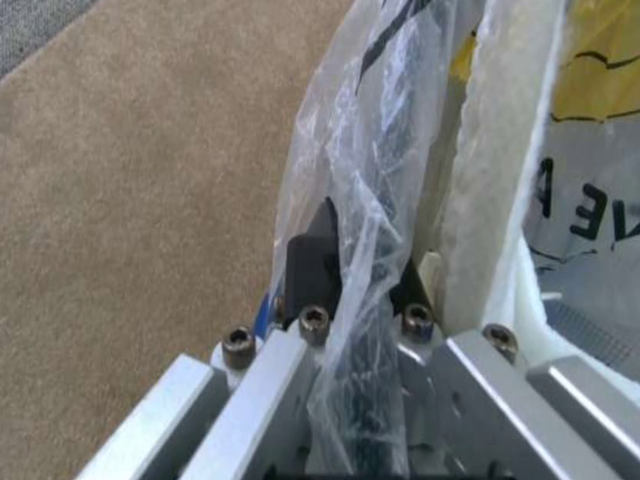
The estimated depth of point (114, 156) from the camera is 422 mm.
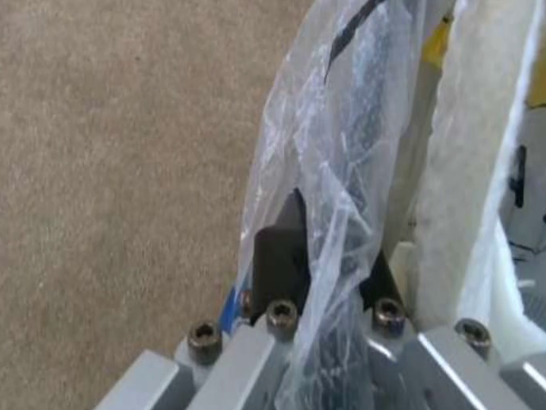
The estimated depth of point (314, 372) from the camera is 92 mm.
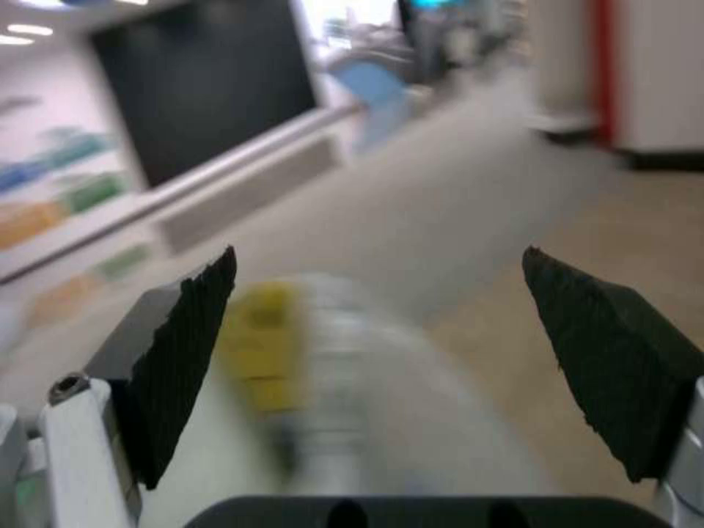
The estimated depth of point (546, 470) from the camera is 474 mm.
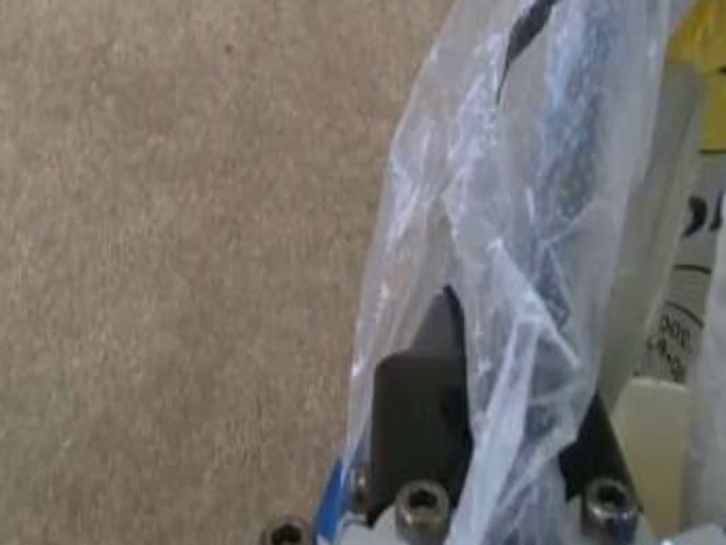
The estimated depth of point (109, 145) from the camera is 462 mm.
